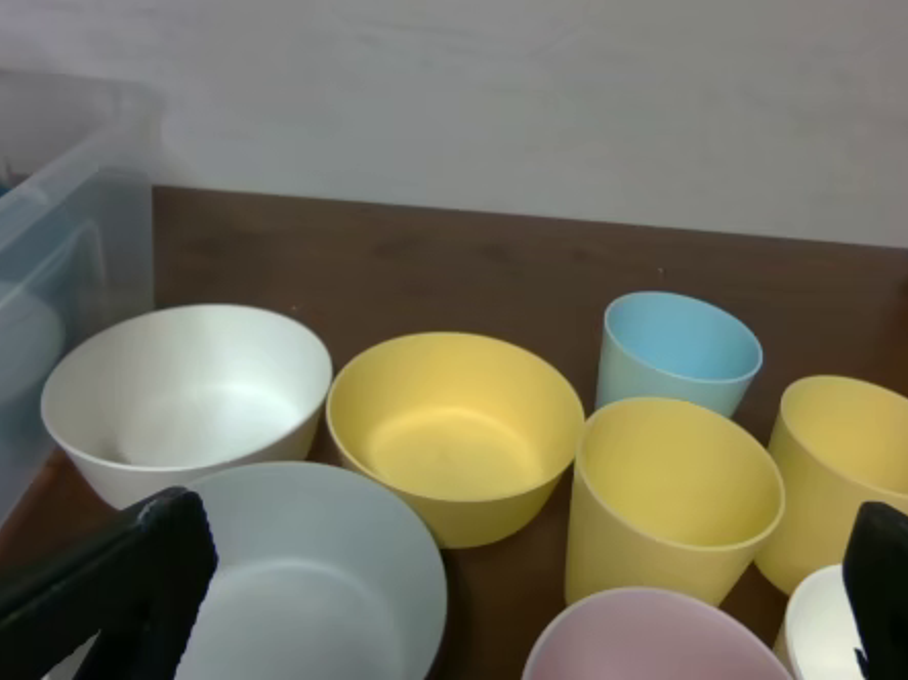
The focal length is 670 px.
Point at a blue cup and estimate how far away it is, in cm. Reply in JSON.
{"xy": [681, 351], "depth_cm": 35.4}
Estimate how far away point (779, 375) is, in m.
0.45
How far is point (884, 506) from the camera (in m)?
0.09
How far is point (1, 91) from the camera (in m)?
0.34
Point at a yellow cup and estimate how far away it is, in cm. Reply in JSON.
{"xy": [677, 496], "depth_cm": 28.3}
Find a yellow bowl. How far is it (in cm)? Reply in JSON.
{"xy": [454, 412], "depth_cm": 36.6}
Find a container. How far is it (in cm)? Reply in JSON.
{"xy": [35, 273], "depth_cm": 26.0}
